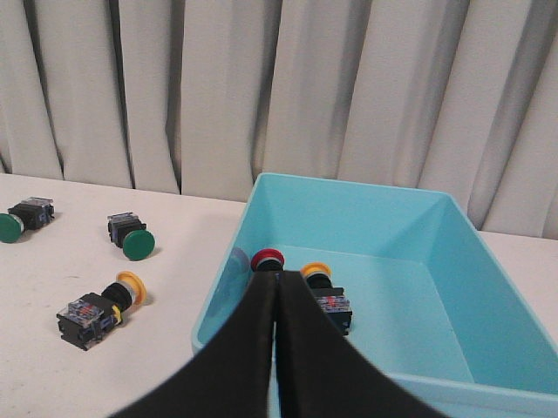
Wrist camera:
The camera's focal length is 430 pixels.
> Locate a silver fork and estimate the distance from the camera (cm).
no silver fork in view
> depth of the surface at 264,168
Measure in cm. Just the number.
67.2
